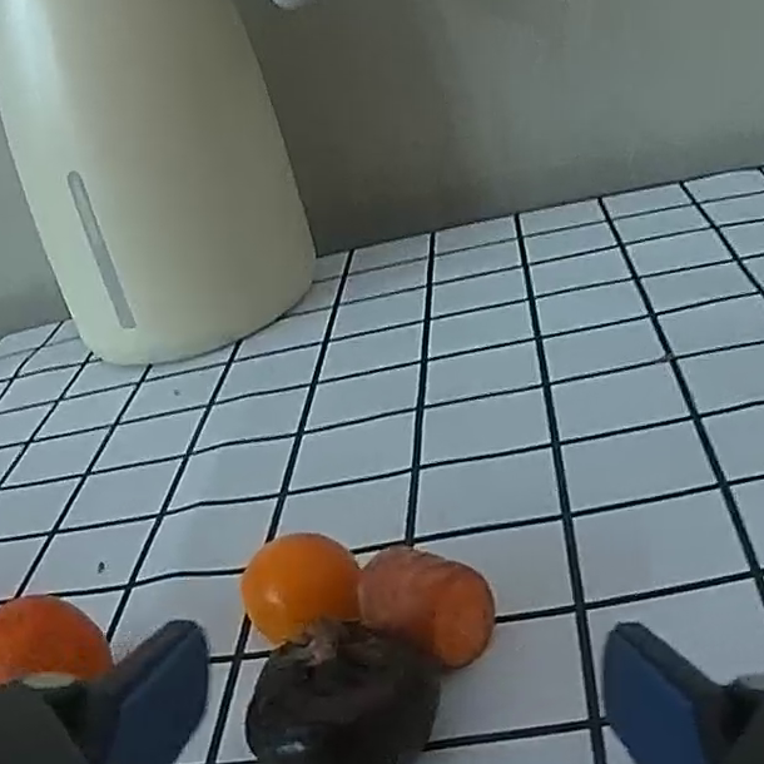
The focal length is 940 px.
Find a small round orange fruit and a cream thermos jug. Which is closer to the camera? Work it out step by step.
Small round orange fruit: pixel (301, 578), depth ≈ 23.4 cm
Cream thermos jug: pixel (140, 125), depth ≈ 39.1 cm
Comparison: 23.4 < 39.1
Answer: small round orange fruit
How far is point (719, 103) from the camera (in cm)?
49.4
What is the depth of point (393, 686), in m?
0.196
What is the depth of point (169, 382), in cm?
42.5
